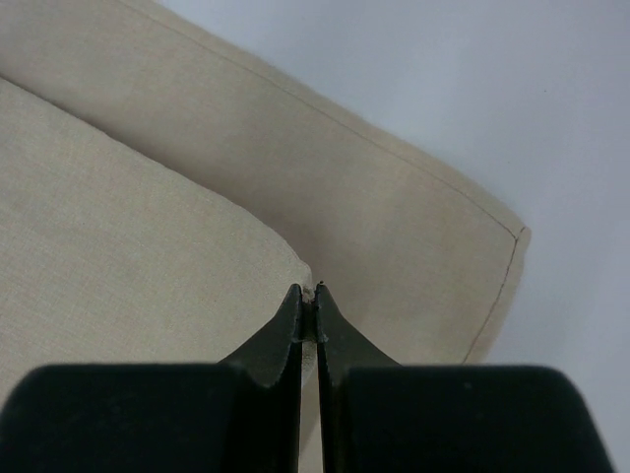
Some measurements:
In camera coordinates, the napkin at (148, 246) has a depth of 232 millimeters.
Seen from the camera, the surface at (229, 196) lies at a depth of 236 millimeters.
From where the picture was taken, the surface at (199, 240) is about 233 millimeters away.
The z-distance from the camera to the surface at (133, 335) is 231 millimeters.
The camera sees the surface at (54, 121) at a depth of 224 millimeters.
